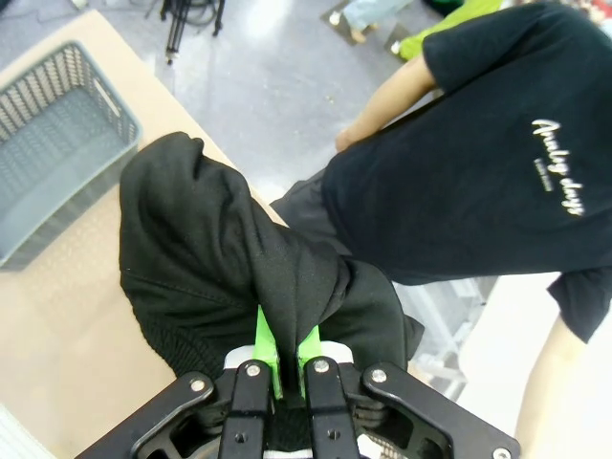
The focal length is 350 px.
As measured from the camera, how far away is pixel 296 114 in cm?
168.2

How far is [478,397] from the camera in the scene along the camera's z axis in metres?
0.792

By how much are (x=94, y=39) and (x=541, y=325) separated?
4.782 feet

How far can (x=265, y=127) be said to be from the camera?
160.2cm

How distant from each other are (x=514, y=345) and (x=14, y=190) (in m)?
1.262

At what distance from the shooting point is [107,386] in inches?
17.84

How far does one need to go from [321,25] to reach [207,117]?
0.975m

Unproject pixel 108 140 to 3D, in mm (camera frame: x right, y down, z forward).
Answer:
(-326, -161, 496)

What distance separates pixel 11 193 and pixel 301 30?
1814mm

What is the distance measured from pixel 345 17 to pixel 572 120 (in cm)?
190.0

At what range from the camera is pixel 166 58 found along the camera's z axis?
1425 millimetres

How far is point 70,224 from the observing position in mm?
460

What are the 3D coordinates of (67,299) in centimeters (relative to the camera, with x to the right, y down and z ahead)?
(-37.1, 9.7, 44.7)

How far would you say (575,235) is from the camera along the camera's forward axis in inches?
14.27

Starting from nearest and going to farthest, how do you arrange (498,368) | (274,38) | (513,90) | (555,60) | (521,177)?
(555,60) < (513,90) < (521,177) < (498,368) < (274,38)

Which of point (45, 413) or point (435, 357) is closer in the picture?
point (45, 413)

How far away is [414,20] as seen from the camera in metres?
2.241

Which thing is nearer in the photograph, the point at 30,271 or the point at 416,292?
the point at 30,271

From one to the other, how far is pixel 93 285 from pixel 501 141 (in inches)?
24.38

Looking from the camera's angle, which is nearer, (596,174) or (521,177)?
(596,174)

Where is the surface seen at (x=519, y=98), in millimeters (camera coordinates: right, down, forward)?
(263, -170, 348)

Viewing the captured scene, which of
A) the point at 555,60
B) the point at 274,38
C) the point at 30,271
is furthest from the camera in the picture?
the point at 274,38

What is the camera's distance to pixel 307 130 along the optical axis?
1693mm
